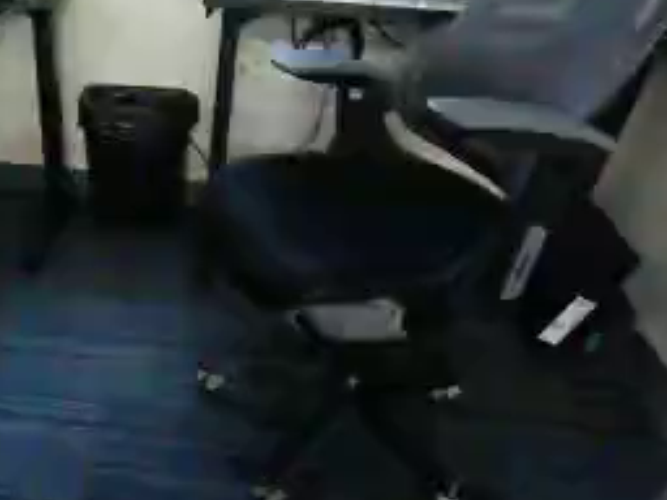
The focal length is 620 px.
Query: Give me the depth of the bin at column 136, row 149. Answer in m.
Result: 1.981m.
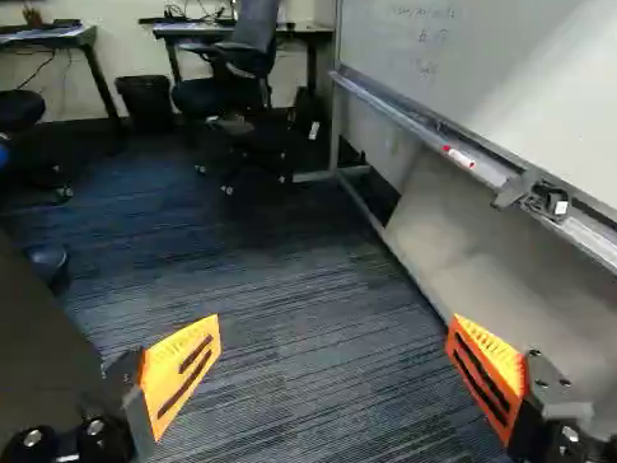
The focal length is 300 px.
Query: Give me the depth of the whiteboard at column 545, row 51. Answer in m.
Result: 0.618m.
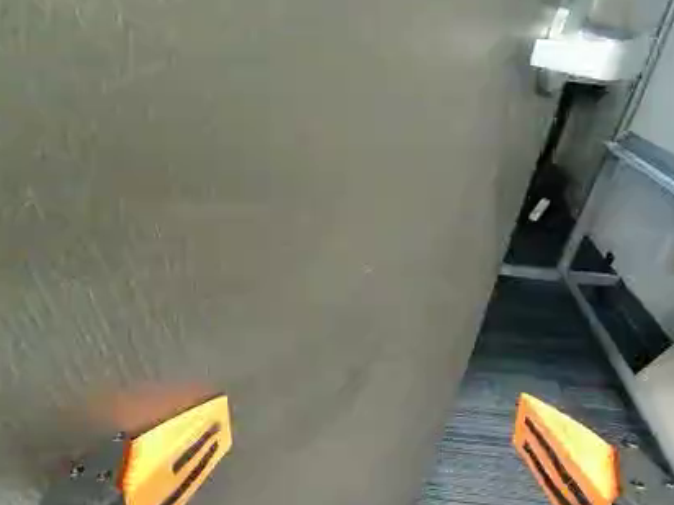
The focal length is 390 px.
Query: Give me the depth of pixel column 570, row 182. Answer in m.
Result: 2.416m.
